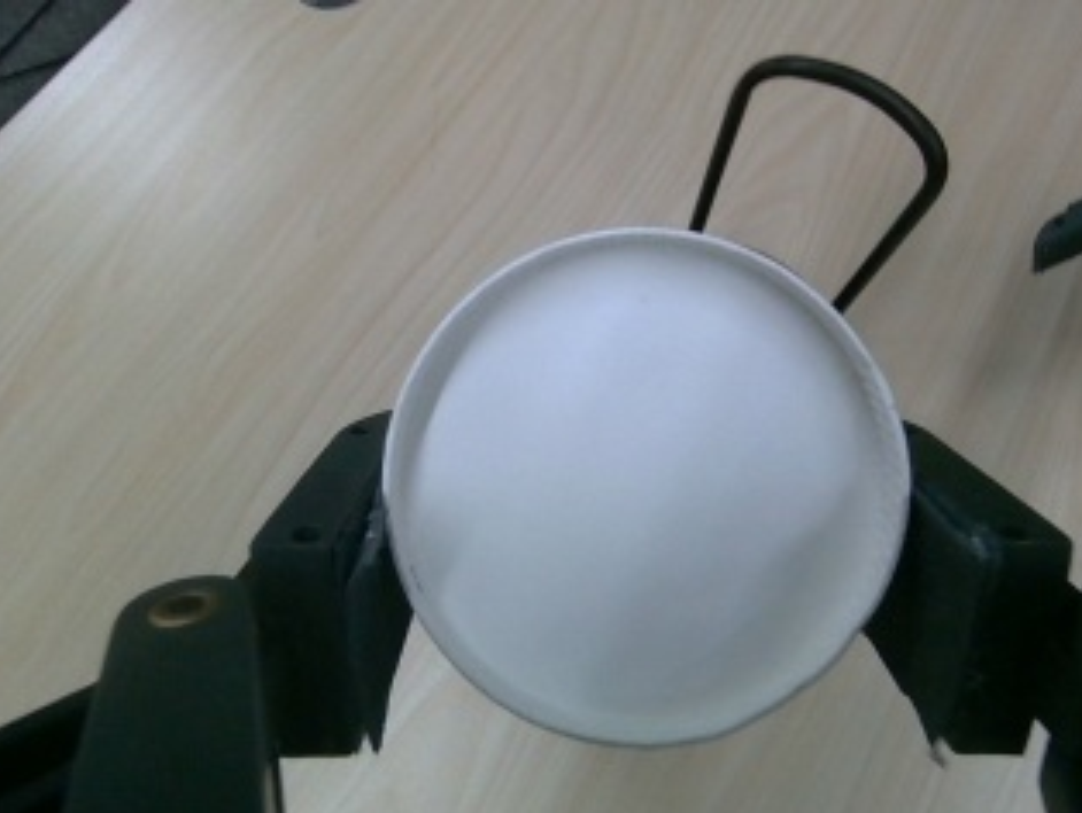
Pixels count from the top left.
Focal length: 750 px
Not the length, the width: how wide is the white paper cup @ [649, 463]? Tell me briefly.

Around 5.6cm across.

